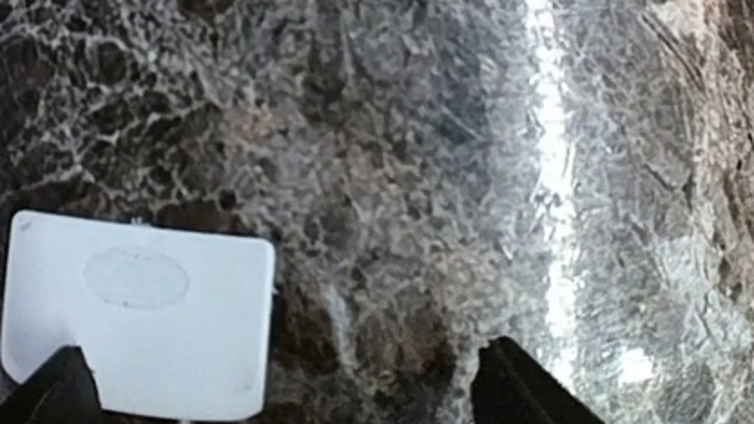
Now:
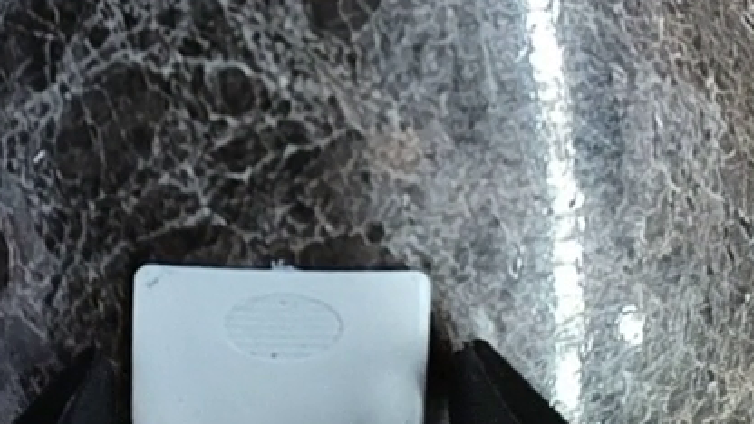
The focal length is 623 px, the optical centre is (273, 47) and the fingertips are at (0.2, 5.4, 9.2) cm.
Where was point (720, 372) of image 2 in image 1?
[610, 385]
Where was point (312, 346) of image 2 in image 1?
[160, 300]
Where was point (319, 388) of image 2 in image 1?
[163, 339]
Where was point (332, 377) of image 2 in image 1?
[175, 330]
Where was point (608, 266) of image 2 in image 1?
[472, 257]
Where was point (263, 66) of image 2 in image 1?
[135, 42]
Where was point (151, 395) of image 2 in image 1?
[18, 331]
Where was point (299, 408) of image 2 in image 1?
[145, 356]
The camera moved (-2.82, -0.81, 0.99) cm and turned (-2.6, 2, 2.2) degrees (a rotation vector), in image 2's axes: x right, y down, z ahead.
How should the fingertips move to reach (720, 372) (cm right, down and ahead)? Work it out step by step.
Match in image 1: (610, 385)
Lens distortion: too large to triangulate
Estimated depth ≈ 9.7 cm
Right of the camera ≈ 9.6 cm
Down from the camera ≈ 6.9 cm
Offset = (right, down, depth) - fingertips = (9.6, 6.9, 9.7) - (0.2, 5.4, 9.2) = (9.4, 1.5, 0.5) cm
Is that point where the fingertips would close? no
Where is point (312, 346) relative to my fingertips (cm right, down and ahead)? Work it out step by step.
Match in image 1: (160, 300)
Lens distortion: large, but it has little effect on this depth
Without the rotation = (160, 300) rotated by (2.6, -2, -2.2) degrees = (149, 274)
Disparity in x = 149 - 312 = -163 px
Pixels from centre = 149 - 273 = -124 px
Depth = (focal length × move right - pixels from centre × move ahead) / disparity = (623 × (-2.82) - (-124) × 0.99) / (-163) = (-1756.86 - (-122.76)) / (-163) = -1634.1 / (-163) = 10.0 cm
Right of the camera ≈ 0.7 cm
Down from the camera ≈ 5.2 cm
Offset = (right, down, depth) - fingertips = (0.7, 5.2, 10.0) - (0.2, 5.4, 9.2) = (0.5, -0.2, 0.8) cm
Is that point where the fingertips would close? maybe
